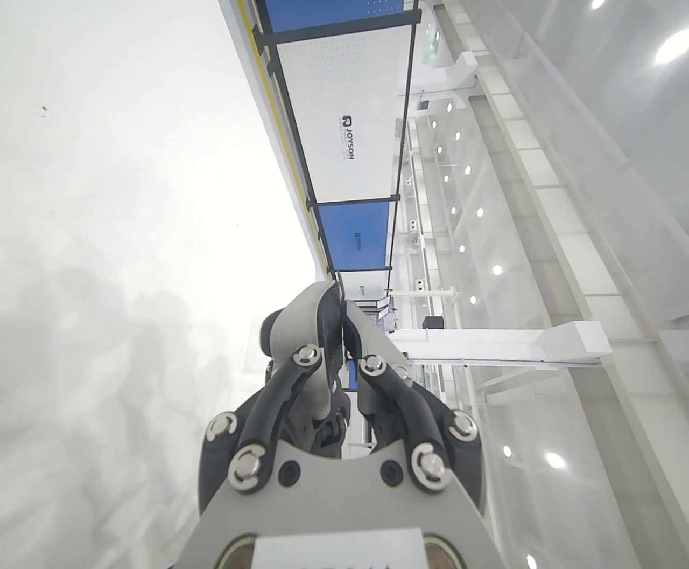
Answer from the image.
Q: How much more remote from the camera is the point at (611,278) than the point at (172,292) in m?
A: The point at (611,278) is farther by 2.03 m.
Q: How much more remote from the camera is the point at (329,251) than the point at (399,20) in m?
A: The point at (329,251) is farther by 1.78 m.
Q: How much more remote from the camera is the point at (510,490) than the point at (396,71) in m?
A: The point at (510,490) is farther by 1.52 m.
